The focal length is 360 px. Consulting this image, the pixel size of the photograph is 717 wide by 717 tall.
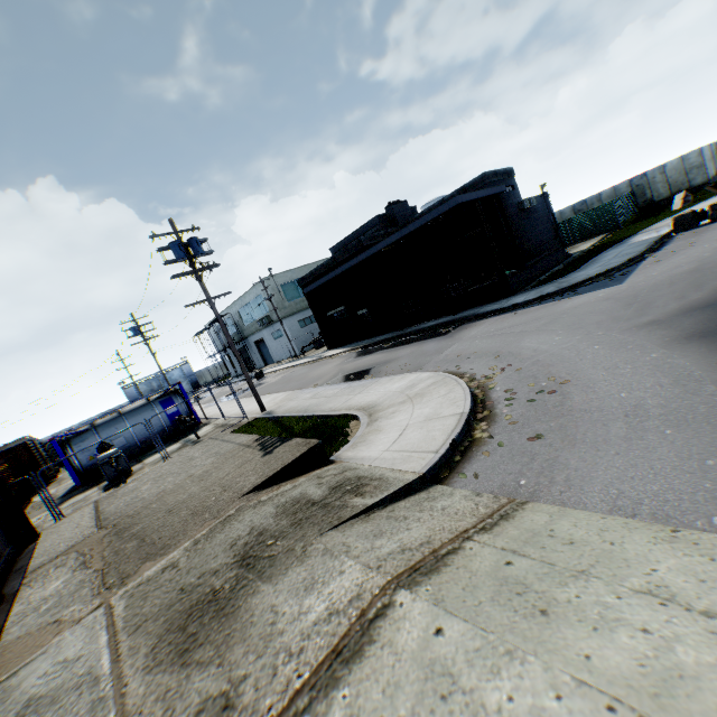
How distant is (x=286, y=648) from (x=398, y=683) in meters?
1.19

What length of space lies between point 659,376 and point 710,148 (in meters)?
45.2

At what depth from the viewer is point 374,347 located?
80.0ft

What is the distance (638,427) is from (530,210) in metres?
23.9

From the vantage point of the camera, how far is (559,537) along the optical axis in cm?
371

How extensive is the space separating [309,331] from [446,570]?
42006mm

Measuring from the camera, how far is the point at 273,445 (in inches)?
376

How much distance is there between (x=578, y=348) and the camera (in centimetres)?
896

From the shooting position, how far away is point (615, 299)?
11.6 m

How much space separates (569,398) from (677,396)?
1.59 metres

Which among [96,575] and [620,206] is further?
[620,206]

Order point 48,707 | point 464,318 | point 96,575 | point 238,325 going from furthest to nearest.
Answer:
point 238,325 → point 464,318 → point 96,575 → point 48,707

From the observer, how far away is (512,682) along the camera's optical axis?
2.25m

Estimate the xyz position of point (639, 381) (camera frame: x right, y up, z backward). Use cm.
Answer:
(497, -41, -635)

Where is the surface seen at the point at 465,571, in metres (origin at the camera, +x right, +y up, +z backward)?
(1.01, -2.02, -3.39)

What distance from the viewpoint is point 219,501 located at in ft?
24.1

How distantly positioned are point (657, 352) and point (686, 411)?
2536 millimetres

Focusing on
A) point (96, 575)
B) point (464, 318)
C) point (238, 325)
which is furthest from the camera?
point (238, 325)

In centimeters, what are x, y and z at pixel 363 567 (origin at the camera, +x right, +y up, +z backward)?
(5, -220, -378)

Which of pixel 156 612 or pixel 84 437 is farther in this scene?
pixel 84 437

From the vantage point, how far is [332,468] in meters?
7.56

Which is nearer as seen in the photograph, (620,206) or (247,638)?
(247,638)

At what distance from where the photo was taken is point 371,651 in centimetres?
285
